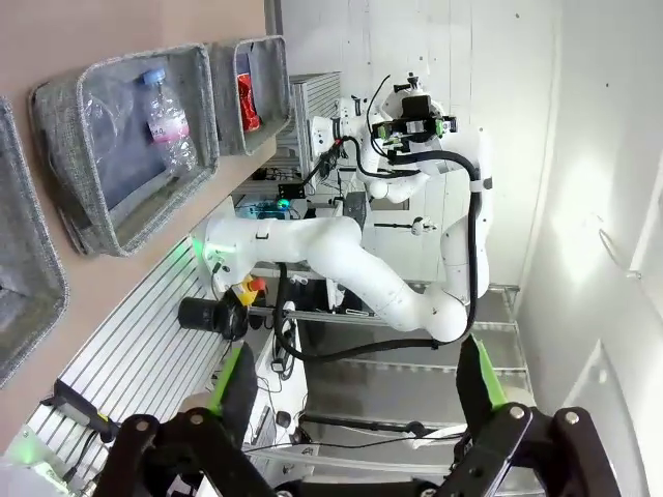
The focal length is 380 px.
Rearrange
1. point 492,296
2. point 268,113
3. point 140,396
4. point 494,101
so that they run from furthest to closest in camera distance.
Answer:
1. point 492,296
2. point 494,101
3. point 268,113
4. point 140,396

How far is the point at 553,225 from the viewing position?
295.9cm

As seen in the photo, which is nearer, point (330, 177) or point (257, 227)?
point (257, 227)

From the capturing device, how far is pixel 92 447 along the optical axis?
1.679 feet

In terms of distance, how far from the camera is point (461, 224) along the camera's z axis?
0.83m

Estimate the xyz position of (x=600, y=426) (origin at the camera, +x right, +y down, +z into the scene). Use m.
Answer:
(1.611, 1.039, 1.721)

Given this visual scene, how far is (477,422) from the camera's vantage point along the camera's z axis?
0.10 metres

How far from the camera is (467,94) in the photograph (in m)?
3.04

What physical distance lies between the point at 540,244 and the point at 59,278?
12.300 ft

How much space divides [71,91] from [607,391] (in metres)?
2.58

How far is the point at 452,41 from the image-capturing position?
2.84 meters

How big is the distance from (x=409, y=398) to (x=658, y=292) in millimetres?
2137

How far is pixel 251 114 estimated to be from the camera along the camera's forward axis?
74.3 centimetres

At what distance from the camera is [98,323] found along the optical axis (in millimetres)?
425

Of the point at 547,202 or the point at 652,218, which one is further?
the point at 547,202

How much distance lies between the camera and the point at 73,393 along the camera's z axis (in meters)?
0.48

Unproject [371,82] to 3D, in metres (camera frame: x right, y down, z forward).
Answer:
(0.327, -1.616, 3.241)

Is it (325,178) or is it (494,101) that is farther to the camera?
(494,101)

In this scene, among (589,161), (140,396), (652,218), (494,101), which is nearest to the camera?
(140,396)

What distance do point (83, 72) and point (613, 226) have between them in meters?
2.54

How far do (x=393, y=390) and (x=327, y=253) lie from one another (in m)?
2.55

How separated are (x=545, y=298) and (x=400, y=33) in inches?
107.19

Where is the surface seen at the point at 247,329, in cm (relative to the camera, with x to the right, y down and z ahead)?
(-28.8, 23.9, 117.9)
